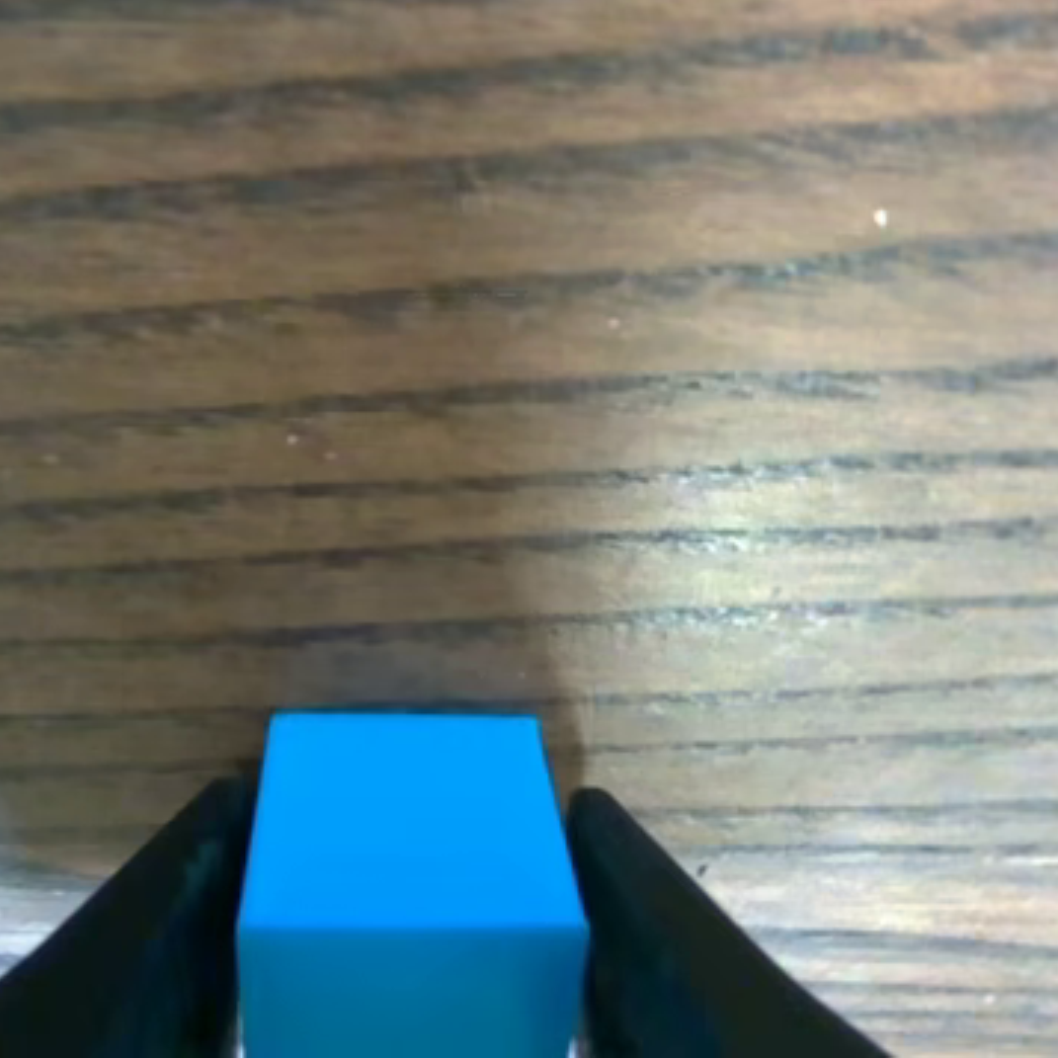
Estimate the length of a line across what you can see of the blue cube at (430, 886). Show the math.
True span ≈ 2.5 cm
Edges: (247, 886), (576, 886)
Apparent span = 576 − 247 = 329 px
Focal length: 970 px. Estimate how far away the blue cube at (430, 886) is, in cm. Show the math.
Distance = focal length × true span ÷ apparent span = 970 × 2.5 ÷ 329 = 7.4 cm
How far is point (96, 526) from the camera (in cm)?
8.4
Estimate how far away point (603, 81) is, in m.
0.07
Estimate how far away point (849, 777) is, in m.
0.10
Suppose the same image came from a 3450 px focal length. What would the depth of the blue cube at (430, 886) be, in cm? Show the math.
Distance = focal length × true span ÷ apparent span = 3450 × 2.5 ÷ 329 = 26.2 cm
